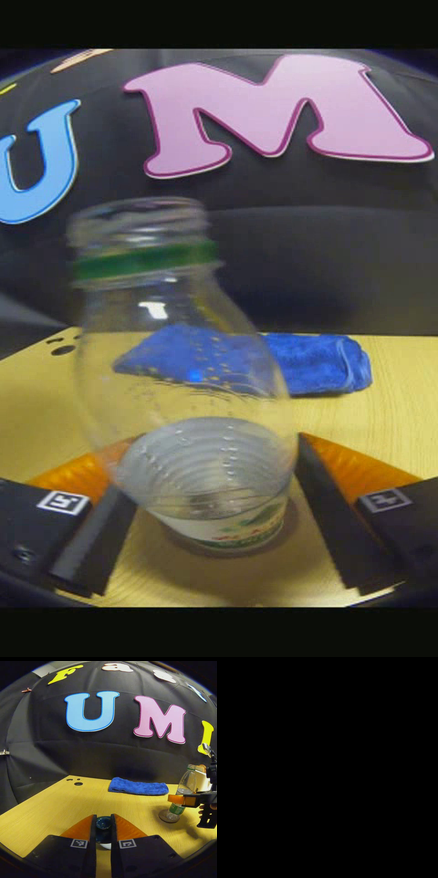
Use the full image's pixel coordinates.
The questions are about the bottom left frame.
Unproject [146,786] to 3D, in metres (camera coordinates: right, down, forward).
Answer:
(0.229, 0.113, 0.537)

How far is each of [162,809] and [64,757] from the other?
0.67 m

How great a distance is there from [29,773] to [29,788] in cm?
13.8

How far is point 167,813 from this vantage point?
283 mm

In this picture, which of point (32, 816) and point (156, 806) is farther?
point (156, 806)

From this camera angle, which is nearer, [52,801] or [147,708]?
[52,801]

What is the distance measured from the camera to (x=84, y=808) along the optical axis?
0.35 metres

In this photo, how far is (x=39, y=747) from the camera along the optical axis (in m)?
0.58

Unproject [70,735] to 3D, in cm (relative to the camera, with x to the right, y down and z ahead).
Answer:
(-23.3, -24.3, 54.0)

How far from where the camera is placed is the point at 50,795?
0.41 metres

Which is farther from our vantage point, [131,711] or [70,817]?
[131,711]

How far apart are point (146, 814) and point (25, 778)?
82.3 centimetres

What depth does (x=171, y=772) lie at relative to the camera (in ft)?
1.85

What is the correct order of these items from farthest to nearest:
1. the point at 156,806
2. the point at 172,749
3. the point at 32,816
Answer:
1. the point at 172,749
2. the point at 156,806
3. the point at 32,816

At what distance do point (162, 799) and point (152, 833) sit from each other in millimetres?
250

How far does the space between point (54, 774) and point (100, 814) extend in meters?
0.54

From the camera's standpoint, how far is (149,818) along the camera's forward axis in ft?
0.94

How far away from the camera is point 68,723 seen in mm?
495

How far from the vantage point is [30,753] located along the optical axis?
542 millimetres

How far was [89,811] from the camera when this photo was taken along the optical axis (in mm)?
333

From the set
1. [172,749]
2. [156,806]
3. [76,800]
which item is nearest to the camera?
[156,806]

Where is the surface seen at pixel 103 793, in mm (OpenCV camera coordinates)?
(-25, 141, 491)

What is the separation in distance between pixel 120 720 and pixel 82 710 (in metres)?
0.23
